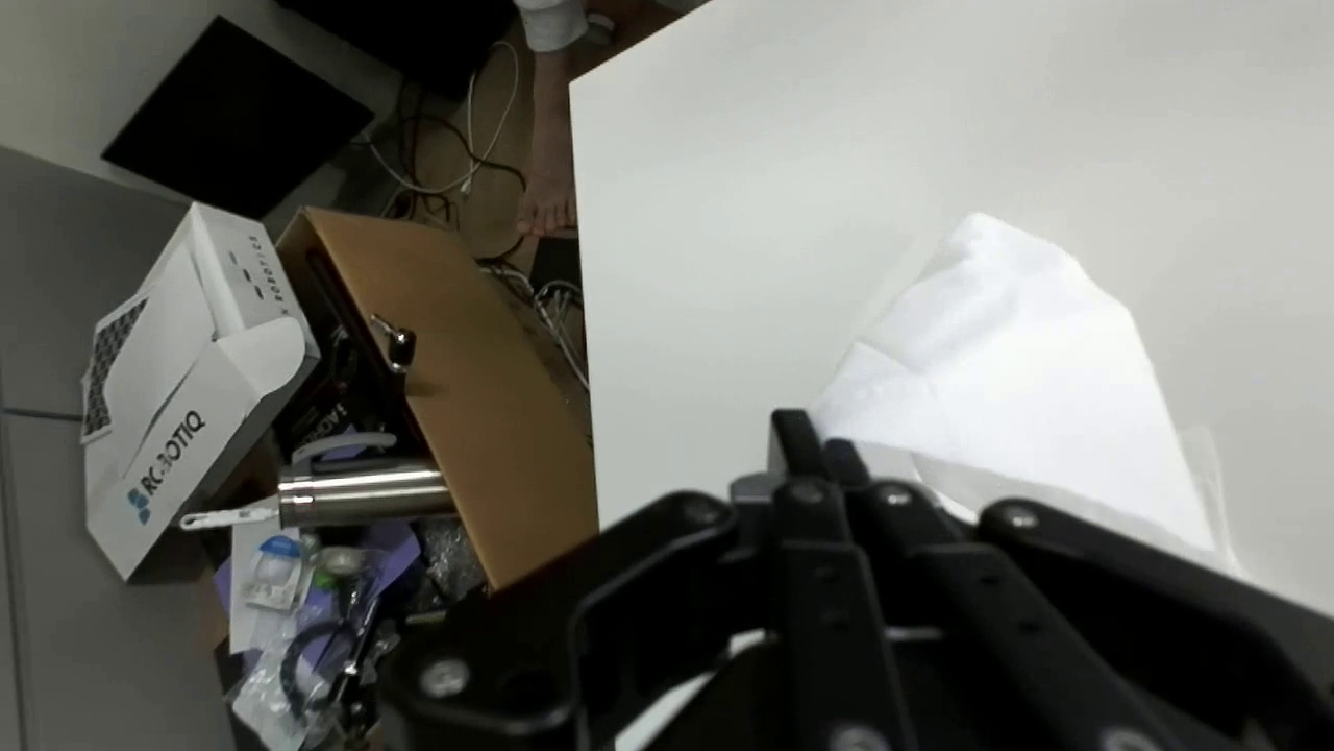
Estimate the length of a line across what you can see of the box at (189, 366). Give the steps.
True span ≈ 46.7 cm
Endpoints: (87, 496), (277, 257)
Span in pixels = sqrt((277 - 87)^2 + (496 - 257)^2) = 305 px
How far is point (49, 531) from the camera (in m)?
1.127
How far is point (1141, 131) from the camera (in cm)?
32.9
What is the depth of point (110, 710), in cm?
101.8
